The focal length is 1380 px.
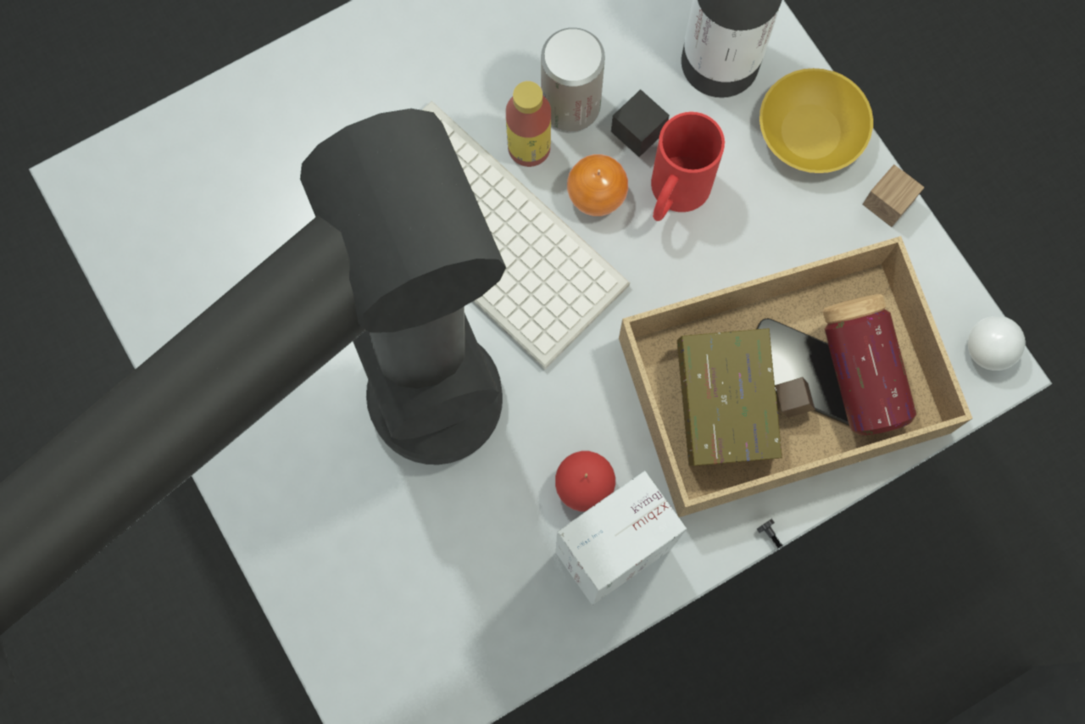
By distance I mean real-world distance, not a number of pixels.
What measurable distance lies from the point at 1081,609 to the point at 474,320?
1.086 m

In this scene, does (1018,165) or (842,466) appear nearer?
(842,466)

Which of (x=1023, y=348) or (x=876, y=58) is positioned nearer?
(x=1023, y=348)

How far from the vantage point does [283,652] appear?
6.536ft

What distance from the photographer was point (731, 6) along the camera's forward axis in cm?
134.2

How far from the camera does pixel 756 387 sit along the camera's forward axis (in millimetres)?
1383

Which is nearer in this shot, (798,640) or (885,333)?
(885,333)

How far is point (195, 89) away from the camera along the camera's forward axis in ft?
5.044

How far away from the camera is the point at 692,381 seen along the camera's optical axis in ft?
4.537

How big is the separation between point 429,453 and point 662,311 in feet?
0.907

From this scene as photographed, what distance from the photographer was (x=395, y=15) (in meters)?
1.560

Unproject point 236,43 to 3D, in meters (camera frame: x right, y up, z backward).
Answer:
(-0.494, 0.514, -2.231)

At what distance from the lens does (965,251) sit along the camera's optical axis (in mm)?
2142

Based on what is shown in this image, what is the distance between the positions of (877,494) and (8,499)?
4.616ft

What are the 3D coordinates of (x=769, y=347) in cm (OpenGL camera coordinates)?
(22.8, 1.5, -138.6)

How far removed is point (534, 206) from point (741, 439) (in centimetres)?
33.8

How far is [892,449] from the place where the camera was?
1.416 m
